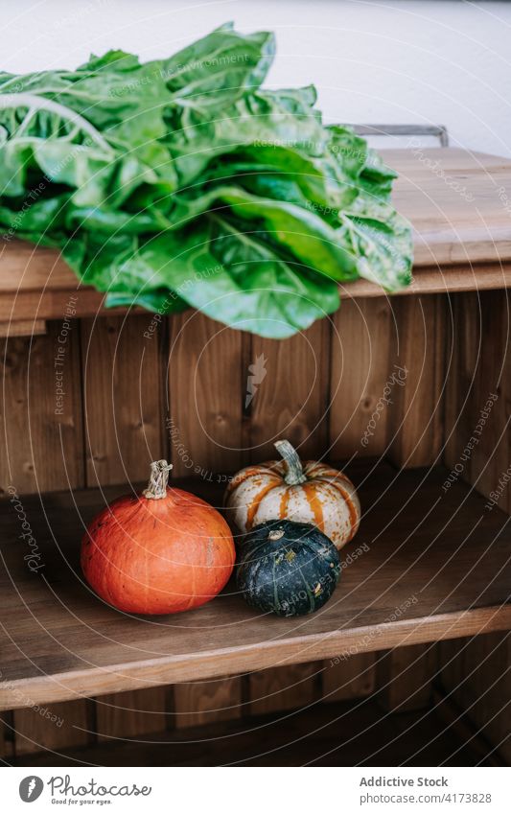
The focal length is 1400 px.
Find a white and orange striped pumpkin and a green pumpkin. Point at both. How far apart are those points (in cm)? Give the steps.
White and orange striped pumpkin: pixel (294, 496), depth ≈ 156.7 cm
Green pumpkin: pixel (287, 568), depth ≈ 146.2 cm
Difference in the image plane ≈ 6.9 cm
Depth difference = 156.7 − 146.2 = 10.5 cm
Total distance = √(difference in the image plane² + depth difference²) = √(6.9² + 10.5²) = 12.6 cm
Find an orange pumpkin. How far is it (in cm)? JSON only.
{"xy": [158, 550], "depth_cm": 143.2}
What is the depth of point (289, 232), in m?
1.184
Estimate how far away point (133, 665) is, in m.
1.404
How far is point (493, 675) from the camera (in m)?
1.746
